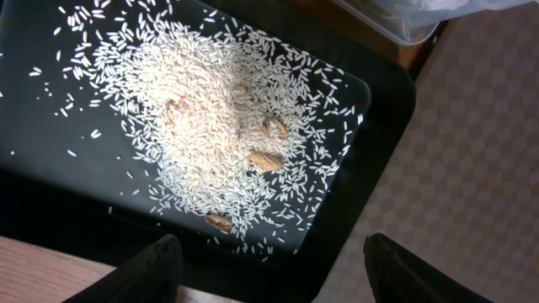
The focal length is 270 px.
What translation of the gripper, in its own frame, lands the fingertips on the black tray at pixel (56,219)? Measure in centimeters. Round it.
14 centimeters to the left, 5 centimeters down, 7 centimeters forward

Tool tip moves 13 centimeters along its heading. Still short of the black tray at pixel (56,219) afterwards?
no

